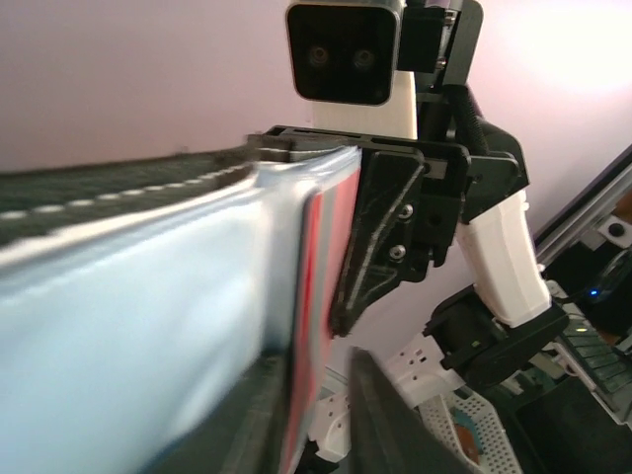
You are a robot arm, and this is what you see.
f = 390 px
Please identify which of the spot at pixel (523, 249) and the spot at pixel (318, 40) is nearest the camera.
spot at pixel (318, 40)

Quick check: how far is the spot at pixel (569, 248) from the spot at pixel (318, 40) in mm? Number only.
721

So how far away from us is the spot at pixel (339, 94) in this picture in mm? Number only.
166

Depth reading at the spot at pixel (347, 237) in mm? Number only.
131

I'd like the distance from the camera to the spot at pixel (385, 161). (in mm) Number only.
161

which of the spot at pixel (464, 328) and the spot at pixel (569, 248) does the camera see from farther away
spot at pixel (569, 248)

Judging from the image, how far is the spot at pixel (347, 237) from the spot at pixel (339, 94) in mm? Number only.
71

